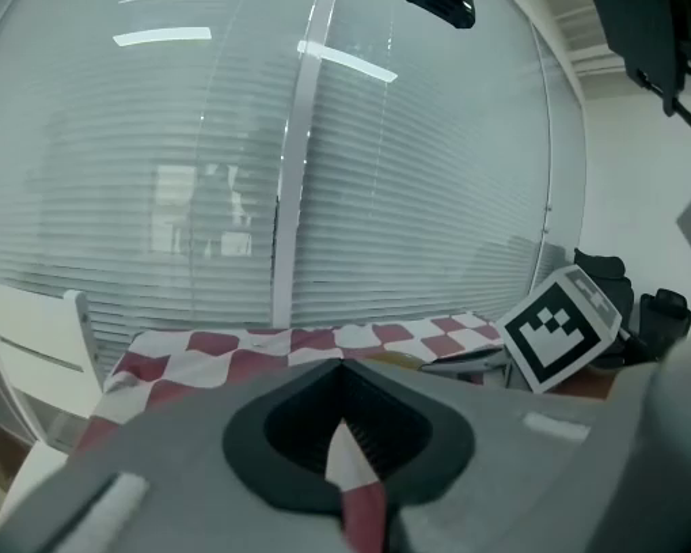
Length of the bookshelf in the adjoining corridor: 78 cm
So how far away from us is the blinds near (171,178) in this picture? Approx. 237 millimeters
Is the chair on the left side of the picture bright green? No, the chair on the left is white.
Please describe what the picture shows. The picture shows a wide-angle view from a gripper over a table with a red and white checkered cloth, with a white chair to the left, a cube bearing a black and white marker to the right, and glass panels with blinds behind.
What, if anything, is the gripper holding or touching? The gripper does not appear to be holding any object.
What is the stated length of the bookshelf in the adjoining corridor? The stated length of the bookshelf is 78 cm.
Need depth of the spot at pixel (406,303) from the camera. Approx. 491 millimeters
